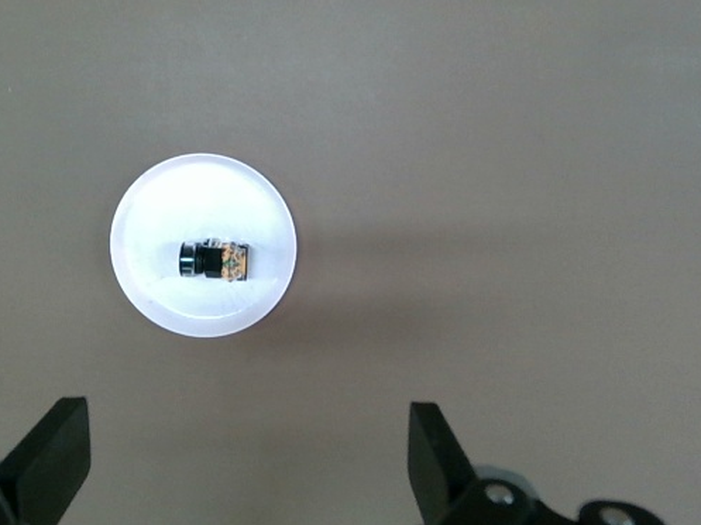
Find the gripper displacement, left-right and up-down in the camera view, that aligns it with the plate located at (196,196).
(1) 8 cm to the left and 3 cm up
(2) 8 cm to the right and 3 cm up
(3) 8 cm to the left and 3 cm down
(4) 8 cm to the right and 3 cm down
(1) 8 cm to the left and 3 cm up
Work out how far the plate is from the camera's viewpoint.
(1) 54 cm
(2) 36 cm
(1) 54 cm
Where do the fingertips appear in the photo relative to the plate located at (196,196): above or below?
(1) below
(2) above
(1) below
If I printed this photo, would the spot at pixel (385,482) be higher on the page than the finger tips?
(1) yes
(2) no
(2) no
